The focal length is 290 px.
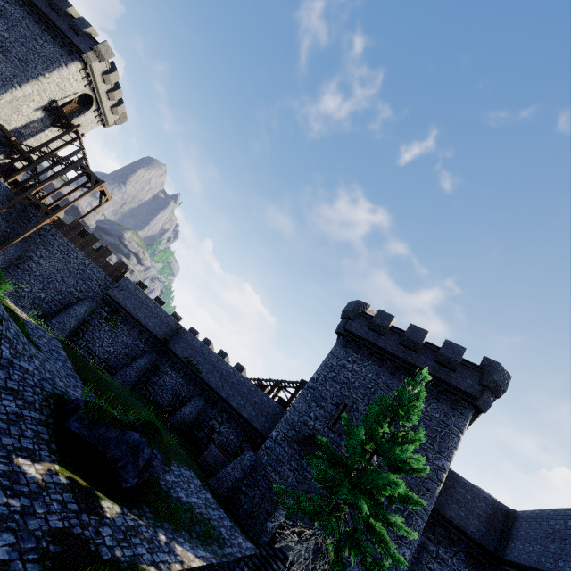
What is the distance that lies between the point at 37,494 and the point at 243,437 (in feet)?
58.9

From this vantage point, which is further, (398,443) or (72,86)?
(72,86)

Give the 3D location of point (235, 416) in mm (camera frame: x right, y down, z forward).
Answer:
(-4238, 11188, 24438)

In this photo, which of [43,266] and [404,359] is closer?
[404,359]

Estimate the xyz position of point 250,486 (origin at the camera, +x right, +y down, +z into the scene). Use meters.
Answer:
(-2.23, 12.71, 18.03)

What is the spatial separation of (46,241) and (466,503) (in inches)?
1626

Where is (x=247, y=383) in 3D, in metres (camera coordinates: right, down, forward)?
(-3.45, 8.89, 25.98)

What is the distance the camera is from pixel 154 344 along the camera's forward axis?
102 feet

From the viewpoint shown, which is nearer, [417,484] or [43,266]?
[417,484]

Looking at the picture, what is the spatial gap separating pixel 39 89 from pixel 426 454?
46.6m

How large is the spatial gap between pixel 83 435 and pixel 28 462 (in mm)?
2187

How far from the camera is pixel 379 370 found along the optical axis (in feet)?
68.3

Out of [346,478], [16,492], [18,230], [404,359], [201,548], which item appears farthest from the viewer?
[18,230]

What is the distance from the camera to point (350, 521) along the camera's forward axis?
52.6 ft

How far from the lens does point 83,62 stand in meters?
30.5

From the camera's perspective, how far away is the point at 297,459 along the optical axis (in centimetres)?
1853

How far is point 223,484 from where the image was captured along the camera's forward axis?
58.9 ft

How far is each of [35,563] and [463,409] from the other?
67.5 feet

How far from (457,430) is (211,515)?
48.7ft

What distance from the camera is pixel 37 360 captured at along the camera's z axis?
12594 mm

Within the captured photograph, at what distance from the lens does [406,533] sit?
29.8 ft

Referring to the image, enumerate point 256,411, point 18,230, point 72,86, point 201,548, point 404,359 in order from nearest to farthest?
1. point 201,548
2. point 404,359
3. point 256,411
4. point 18,230
5. point 72,86

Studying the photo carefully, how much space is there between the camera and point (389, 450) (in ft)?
34.0
